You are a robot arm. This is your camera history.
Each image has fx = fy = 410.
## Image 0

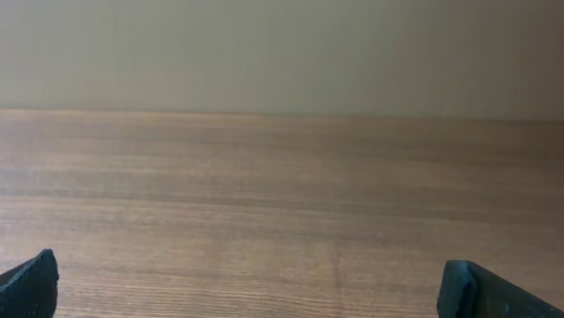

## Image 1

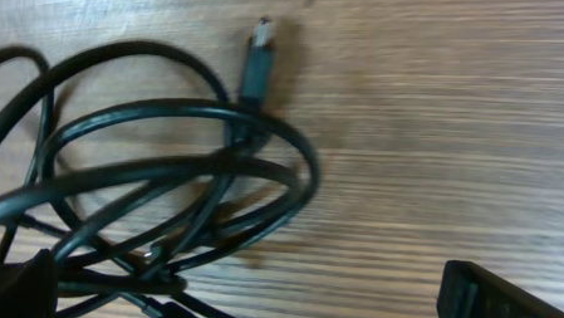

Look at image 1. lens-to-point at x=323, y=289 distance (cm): 21
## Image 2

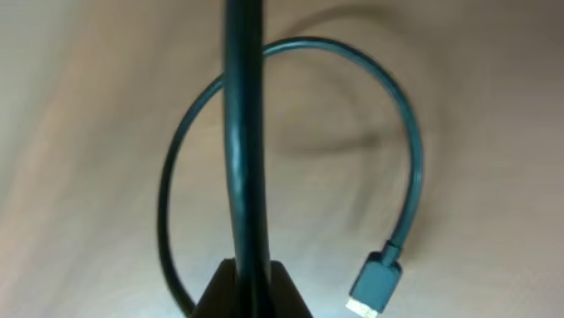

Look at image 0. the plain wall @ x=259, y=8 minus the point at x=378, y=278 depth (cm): 20
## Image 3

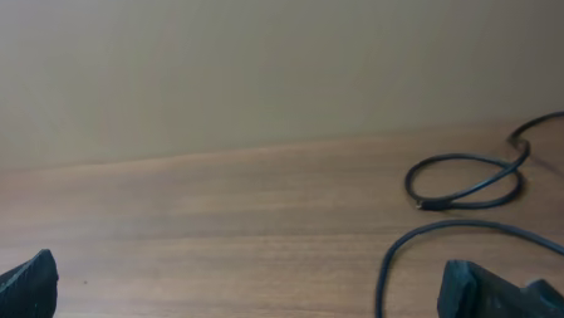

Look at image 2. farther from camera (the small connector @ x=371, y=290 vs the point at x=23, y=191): point at x=23, y=191
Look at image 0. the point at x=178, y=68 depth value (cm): 60
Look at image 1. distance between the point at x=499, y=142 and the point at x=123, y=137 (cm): 17
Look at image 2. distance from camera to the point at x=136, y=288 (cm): 26
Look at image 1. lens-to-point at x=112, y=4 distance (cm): 18
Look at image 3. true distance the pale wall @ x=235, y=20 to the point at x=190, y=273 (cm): 36
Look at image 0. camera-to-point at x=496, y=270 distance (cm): 37
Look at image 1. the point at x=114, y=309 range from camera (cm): 25
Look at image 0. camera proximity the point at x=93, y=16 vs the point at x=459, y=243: point at x=459, y=243
